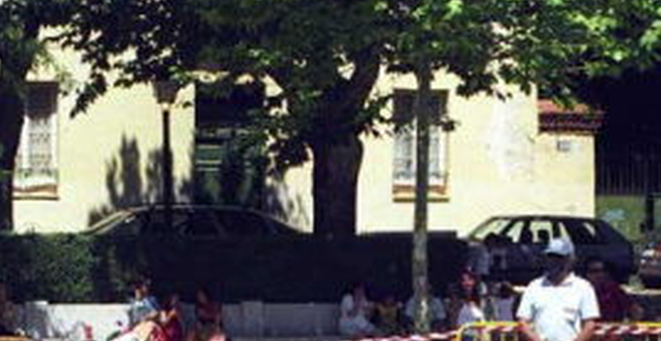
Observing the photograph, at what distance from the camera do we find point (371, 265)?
29943 millimetres

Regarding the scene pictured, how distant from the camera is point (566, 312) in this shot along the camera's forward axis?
1581cm

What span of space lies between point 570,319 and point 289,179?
26.6 m

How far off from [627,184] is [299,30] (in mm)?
27259

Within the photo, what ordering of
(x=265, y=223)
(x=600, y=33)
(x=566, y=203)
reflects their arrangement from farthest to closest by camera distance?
(x=566, y=203) > (x=265, y=223) > (x=600, y=33)

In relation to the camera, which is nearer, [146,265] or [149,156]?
[146,265]

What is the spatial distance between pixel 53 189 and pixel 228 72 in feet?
59.7

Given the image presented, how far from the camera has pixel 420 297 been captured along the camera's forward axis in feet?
62.2

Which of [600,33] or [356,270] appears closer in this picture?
[600,33]

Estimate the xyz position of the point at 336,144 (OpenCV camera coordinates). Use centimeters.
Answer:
(9, -38, 2911)

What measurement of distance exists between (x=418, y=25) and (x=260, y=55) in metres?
1.73

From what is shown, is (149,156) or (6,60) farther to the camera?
(149,156)

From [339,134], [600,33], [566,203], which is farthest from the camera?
[566,203]

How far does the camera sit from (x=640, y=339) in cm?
1978

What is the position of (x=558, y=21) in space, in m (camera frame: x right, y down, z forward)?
(2.07, -1.35, 18.24)

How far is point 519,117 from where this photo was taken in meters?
43.2

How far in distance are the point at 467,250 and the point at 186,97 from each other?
10852mm

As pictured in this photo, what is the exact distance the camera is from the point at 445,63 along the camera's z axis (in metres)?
19.8

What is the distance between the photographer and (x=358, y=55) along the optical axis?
19.8 m

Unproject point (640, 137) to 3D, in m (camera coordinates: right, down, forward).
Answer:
(6.88, -0.74, 44.61)

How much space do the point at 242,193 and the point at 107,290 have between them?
1326 centimetres

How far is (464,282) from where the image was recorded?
23.0 metres

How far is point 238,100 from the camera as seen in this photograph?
4068 cm
